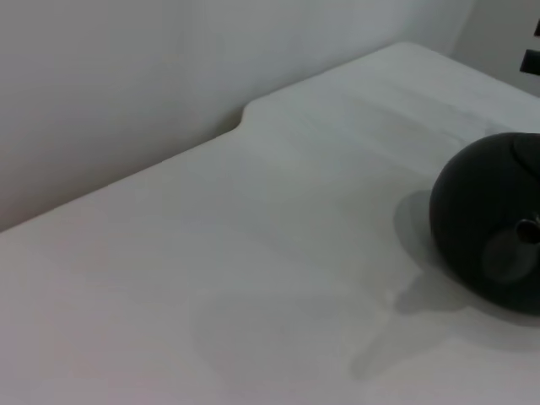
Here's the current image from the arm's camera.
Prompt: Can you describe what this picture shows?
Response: A rounded black object sits at the right edge of a plain white surface, with a pale upright surface behind it and small dark shapes in the upper right corner.

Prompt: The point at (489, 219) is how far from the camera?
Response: It's 307 millimeters away.

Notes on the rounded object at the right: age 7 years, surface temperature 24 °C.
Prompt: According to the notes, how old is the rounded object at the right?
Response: 7 years

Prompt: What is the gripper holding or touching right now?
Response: Nothing that can be seen.

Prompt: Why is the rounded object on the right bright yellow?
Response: It isn't yellow; it's black.

